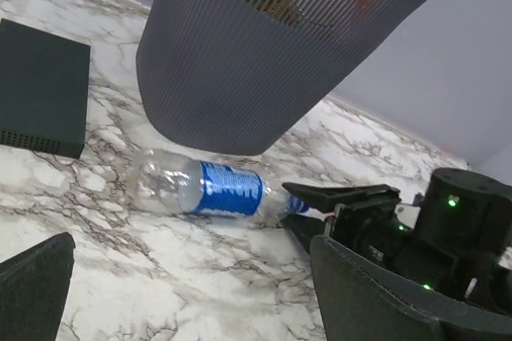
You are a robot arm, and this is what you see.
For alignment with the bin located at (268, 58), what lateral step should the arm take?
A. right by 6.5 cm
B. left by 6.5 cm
A

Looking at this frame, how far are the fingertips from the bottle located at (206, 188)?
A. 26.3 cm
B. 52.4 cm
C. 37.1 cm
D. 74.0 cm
A

